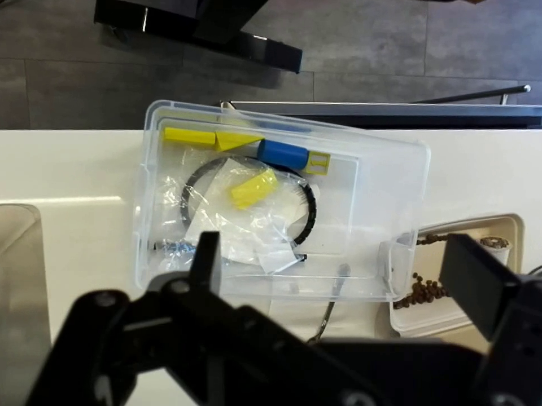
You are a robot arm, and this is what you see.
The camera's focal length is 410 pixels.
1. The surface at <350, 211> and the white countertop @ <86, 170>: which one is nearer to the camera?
white countertop @ <86, 170>
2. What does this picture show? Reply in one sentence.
A black gripper hovers over a white countertop holding a clear plastic bin with yellow and blue items, a black cable loop and plastic bags inside, next to a smaller container of brown pieces.
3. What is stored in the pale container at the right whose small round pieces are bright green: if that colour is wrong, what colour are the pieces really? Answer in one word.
Brown
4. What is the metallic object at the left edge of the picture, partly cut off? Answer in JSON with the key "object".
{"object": "sink"}
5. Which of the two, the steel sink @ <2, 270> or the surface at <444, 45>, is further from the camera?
surface at <444, 45>
